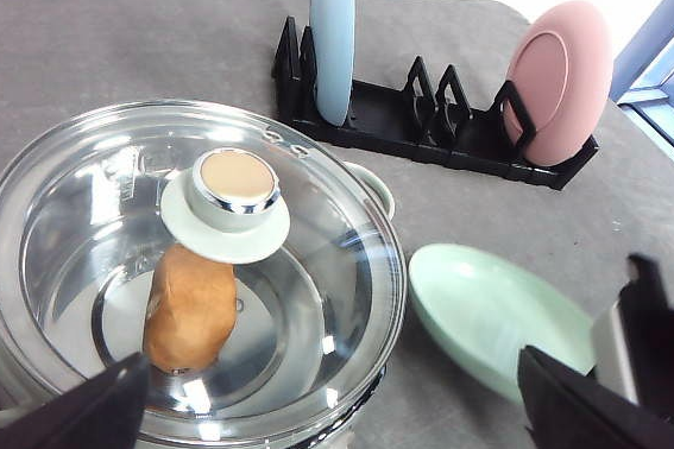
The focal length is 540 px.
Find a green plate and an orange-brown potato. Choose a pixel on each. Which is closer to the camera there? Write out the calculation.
Green plate: at (484, 308), depth ≈ 49.6 cm
Orange-brown potato: at (190, 316), depth ≈ 32.9 cm
Compare the depths: 32.9 < 49.6
Answer: orange-brown potato
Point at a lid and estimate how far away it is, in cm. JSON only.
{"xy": [74, 236], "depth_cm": 35.8}
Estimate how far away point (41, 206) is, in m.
0.318
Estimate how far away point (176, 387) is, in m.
0.362
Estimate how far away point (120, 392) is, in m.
0.107
